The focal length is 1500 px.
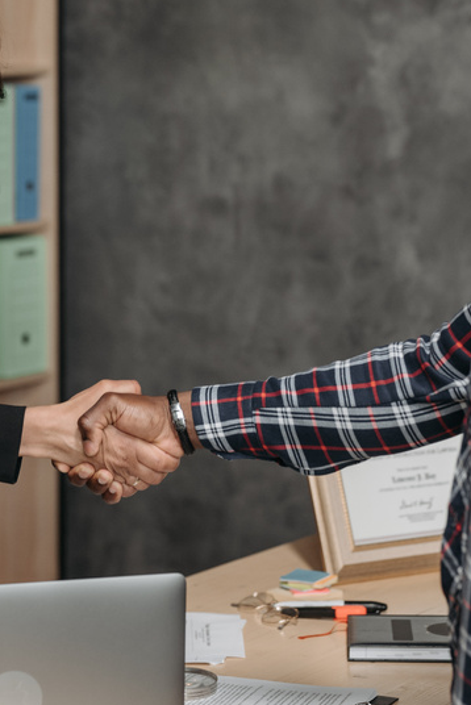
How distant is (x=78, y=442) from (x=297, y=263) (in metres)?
1.64

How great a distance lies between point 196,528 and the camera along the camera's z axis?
3.92 meters

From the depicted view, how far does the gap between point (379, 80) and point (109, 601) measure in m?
2.23

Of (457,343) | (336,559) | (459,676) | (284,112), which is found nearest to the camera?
(459,676)

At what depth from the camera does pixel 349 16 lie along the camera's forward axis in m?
3.45

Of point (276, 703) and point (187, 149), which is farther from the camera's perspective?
point (187, 149)

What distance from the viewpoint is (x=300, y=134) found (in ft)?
11.7

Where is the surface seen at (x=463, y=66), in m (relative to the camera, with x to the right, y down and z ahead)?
(0.50, -0.63, 3.30)

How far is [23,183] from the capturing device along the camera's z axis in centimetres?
386

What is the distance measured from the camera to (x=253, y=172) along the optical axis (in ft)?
12.1

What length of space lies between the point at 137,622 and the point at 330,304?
7.28 ft

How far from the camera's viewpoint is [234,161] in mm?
3704

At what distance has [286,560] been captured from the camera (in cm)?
240

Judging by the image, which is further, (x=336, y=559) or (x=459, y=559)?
(x=336, y=559)

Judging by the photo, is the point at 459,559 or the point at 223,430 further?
the point at 223,430

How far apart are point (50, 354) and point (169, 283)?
1.29 feet

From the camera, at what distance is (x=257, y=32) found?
142 inches

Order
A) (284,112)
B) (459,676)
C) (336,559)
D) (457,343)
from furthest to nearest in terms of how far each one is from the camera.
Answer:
(284,112) → (336,559) → (457,343) → (459,676)

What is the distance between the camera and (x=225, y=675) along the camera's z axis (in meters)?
1.89

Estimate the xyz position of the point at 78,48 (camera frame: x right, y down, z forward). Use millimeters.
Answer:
(-420, -816, 3962)

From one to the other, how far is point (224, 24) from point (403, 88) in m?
0.54

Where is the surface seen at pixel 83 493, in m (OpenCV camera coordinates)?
(-0.42, 0.39, 4.15)

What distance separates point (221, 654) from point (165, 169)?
2075 mm
